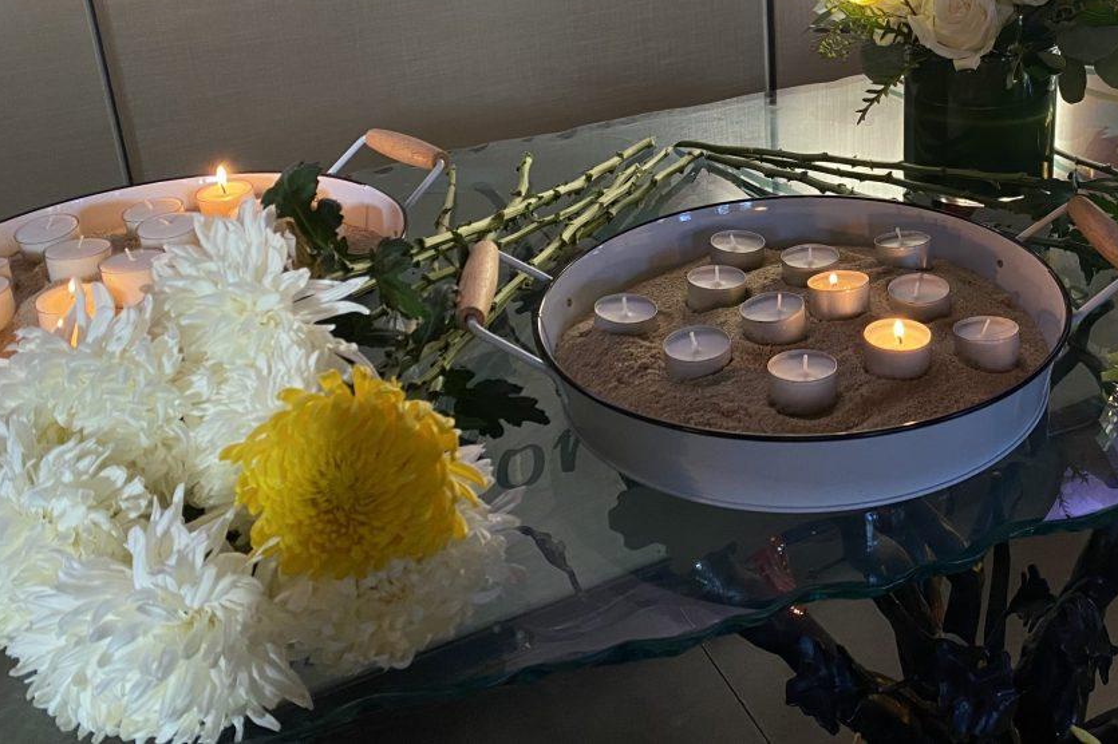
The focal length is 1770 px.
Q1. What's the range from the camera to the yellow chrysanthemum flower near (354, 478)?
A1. approximately 0.817 m

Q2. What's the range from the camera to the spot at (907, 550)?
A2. approximately 0.931 m

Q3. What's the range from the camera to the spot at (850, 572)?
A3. approximately 0.918 m

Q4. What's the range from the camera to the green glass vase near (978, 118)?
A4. approximately 1.373 m

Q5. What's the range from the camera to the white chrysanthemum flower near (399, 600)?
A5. approximately 0.827 m

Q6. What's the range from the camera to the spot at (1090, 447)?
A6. approximately 1.019 m

